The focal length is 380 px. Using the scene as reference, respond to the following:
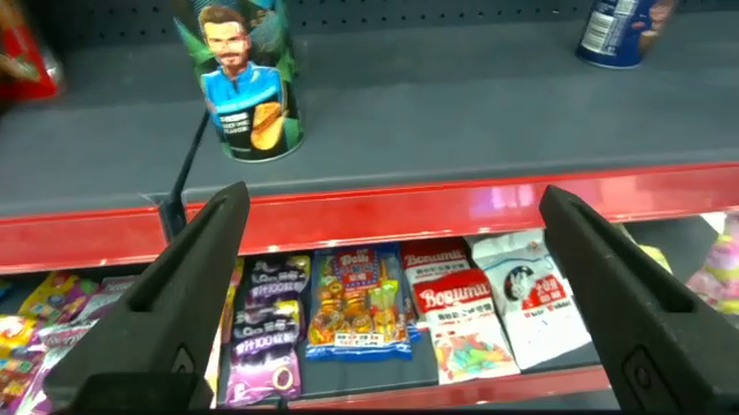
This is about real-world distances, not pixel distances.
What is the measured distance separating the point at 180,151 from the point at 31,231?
0.110m

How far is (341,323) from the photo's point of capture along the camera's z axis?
600 mm

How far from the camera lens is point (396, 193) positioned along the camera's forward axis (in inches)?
10.33

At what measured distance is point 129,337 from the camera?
0.071m

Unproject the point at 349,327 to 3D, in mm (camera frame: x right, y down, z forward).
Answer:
(-34, 180, 595)

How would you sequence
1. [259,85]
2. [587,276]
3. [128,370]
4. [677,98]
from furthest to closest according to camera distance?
[677,98], [259,85], [587,276], [128,370]

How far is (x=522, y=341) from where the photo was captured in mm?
600

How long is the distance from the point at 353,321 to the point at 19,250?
16.94 inches

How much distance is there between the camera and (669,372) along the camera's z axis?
0.072m

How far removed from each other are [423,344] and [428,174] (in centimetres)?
41.2

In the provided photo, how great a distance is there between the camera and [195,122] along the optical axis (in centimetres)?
33.1

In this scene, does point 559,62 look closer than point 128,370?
No

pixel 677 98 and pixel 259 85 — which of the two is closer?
pixel 259 85

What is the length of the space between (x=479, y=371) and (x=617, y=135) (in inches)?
16.16

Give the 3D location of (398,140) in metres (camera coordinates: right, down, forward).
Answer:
(0.022, -0.058, 0.301)

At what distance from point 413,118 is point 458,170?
8.0 cm

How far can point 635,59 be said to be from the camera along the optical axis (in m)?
0.386

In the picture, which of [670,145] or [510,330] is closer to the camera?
[670,145]

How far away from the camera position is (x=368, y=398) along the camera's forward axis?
554mm

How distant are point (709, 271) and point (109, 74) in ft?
2.944

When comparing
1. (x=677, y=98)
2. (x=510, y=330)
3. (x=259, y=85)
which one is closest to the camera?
(x=259, y=85)

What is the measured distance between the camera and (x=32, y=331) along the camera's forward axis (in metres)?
0.622

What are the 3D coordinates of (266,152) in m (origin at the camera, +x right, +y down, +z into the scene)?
(-0.077, -0.045, 0.279)
